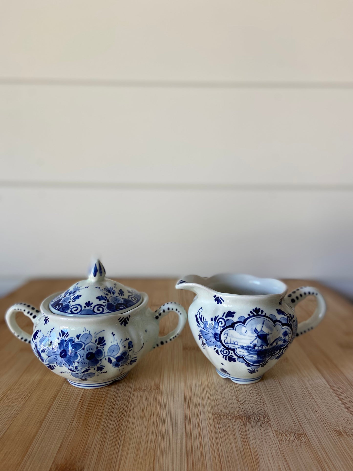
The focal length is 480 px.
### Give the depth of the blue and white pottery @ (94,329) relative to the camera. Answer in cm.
36.2

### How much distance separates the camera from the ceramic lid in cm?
37.3

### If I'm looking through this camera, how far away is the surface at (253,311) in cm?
36.8

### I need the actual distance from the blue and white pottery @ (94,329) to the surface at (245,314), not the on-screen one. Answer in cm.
11.6

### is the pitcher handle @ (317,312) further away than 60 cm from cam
no

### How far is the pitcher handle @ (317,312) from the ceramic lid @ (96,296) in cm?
19.0

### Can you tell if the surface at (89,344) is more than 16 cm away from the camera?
yes

